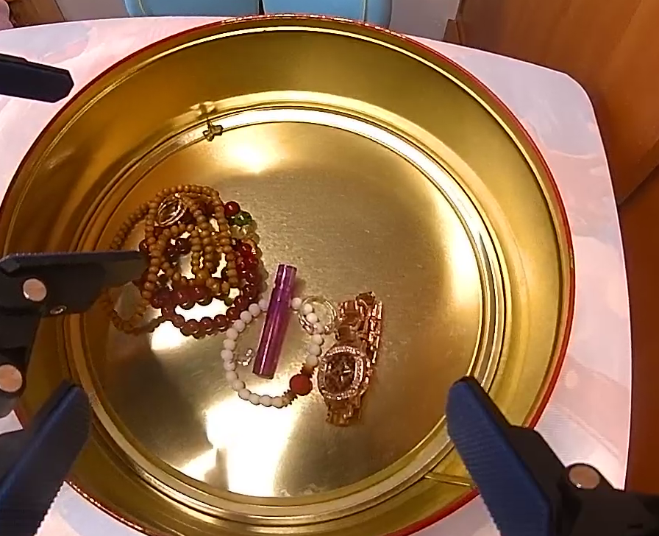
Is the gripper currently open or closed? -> It is open.
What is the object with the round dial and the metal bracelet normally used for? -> It is normally worn on the wrist to tell the time.
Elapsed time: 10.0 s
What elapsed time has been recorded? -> The recorded elapsed time is 10.0 s.
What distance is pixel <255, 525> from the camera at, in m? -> 0.196 metres
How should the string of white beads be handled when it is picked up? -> It should be lifted gently, without pulling hard, so that its string does not snap.
